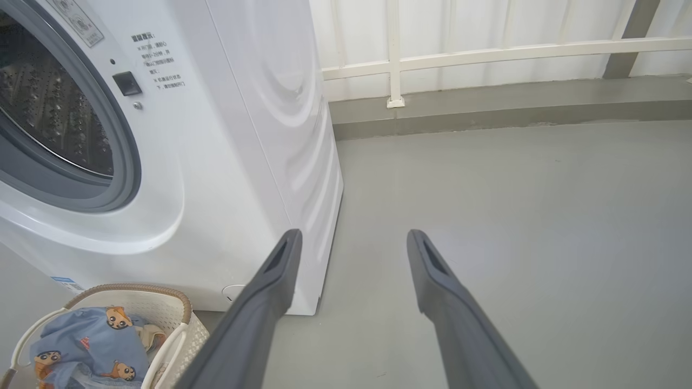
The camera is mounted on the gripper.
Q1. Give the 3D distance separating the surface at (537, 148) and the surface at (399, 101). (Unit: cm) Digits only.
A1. 48.6

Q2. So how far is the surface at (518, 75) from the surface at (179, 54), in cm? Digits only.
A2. 120.6

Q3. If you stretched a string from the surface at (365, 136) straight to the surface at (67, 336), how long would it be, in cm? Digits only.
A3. 93.3

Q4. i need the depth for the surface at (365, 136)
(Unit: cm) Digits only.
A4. 103.2

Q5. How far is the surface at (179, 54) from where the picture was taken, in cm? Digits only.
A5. 21.9

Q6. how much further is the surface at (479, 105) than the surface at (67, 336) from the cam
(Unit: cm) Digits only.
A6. 56.1

